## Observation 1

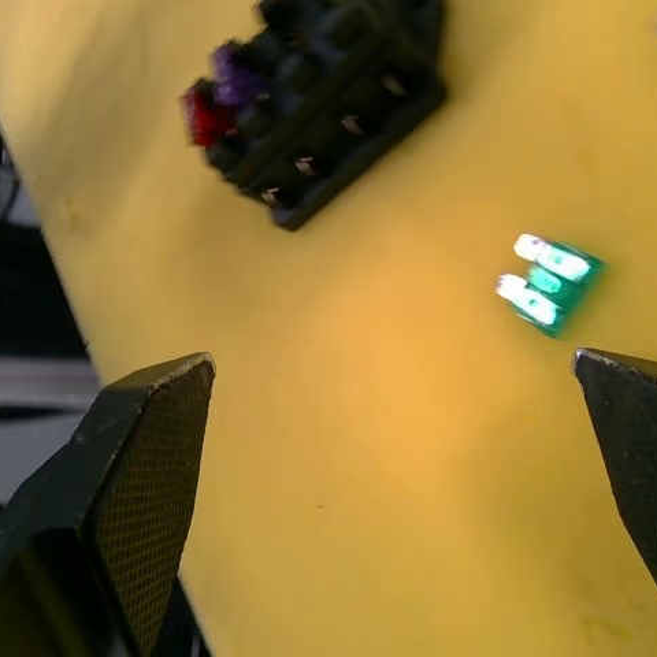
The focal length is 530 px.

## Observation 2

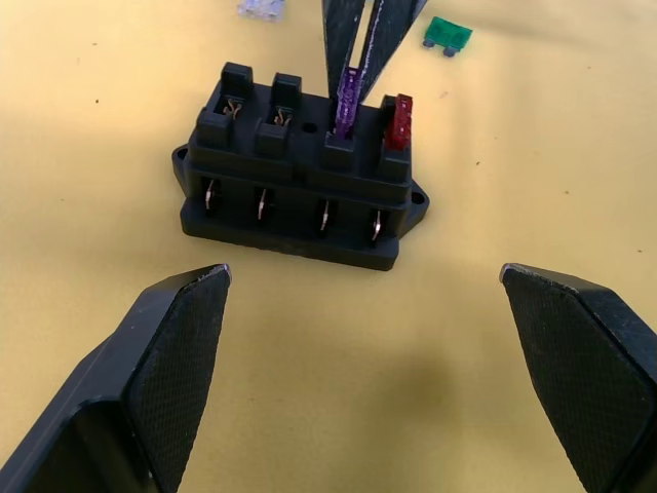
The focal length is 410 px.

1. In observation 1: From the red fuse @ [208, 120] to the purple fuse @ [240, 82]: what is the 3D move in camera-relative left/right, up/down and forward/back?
1.1 cm to the right; 0.8 cm up; 0.7 cm back
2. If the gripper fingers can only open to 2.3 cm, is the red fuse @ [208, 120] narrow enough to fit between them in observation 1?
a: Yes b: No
a: Yes
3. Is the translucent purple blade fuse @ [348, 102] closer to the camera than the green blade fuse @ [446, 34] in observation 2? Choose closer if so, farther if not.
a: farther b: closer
b: closer
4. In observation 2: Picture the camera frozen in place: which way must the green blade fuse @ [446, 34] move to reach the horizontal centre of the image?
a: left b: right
a: left
